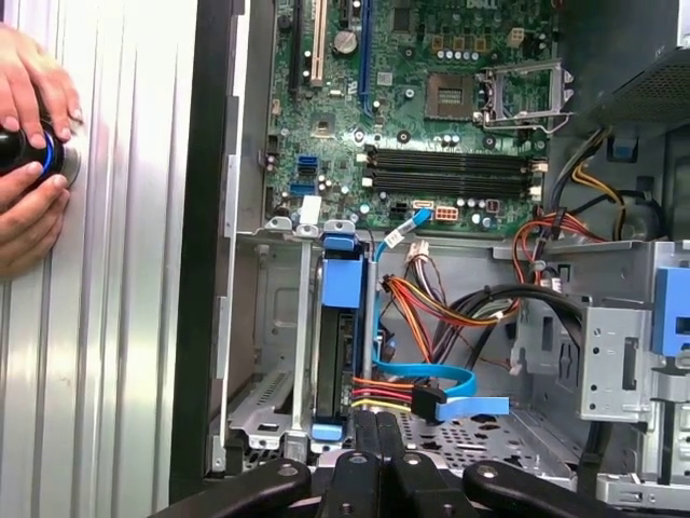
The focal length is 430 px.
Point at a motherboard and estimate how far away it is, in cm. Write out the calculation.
Location: (386, 130)
Endpoints: (271, 104), (529, 118)
Span in pixels = sqrt((529 - 271)^2 + (118 - 104)^2) = 258 px
Physical span ≈ 22.0 cm
Distance from the camera = focal length * physical span / span in pixels = 430 * 22.0 / 258 = 36.7 cm
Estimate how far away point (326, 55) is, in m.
0.375
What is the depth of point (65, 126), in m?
0.385
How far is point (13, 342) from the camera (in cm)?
40.7
